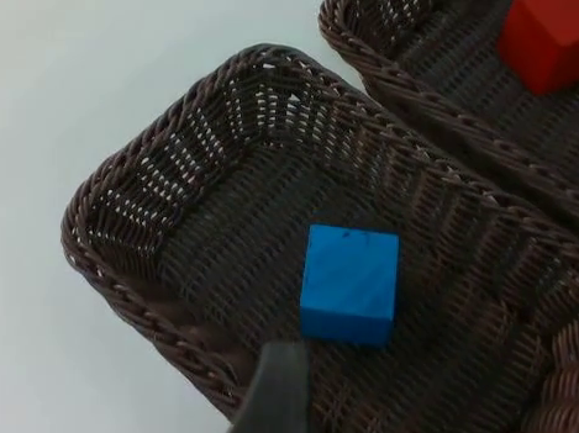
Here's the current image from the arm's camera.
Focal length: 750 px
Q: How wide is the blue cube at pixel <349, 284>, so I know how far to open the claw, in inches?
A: roughly 1.9 in
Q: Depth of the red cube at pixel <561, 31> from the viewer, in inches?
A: I'd estimate 18.1 in.
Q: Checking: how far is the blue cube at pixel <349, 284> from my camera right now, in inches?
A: The blue cube at pixel <349, 284> sits about 15.7 in away.
